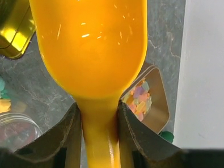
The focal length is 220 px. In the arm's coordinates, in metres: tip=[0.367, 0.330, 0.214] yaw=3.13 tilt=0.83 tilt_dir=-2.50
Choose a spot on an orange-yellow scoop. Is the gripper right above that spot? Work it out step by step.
Orange-yellow scoop: at (85, 19)
Spot straight below the gripper: (19, 58)
Offset right in the image ≈ -0.013 m (as if seen from straight overhead; perspective puts the point's pixel right of the landing spot)
Offset up in the image ≈ 0.060 m
Image right, in the arm's axes = (cos(yaw), sin(yaw)) = (cos(3.13), sin(3.13)) = (-1.000, 0.012)
Image up, in the arm's axes = (-sin(yaw), cos(yaw)) = (-0.012, -1.000)
Move = offset right × image right + offset up × image up = -0.013 × (-1.000, 0.012) + 0.060 × (-0.012, -1.000) = (0.012, -0.060) m
Target = tip + move = (0.367, 0.330) + (0.012, -0.060) = (0.379, 0.270) m
Length of the move = √(0.012² + (-0.060)²) = 0.061 m
Lined up (within 0.02 m)? 0.061 ≥ 0.02, so no
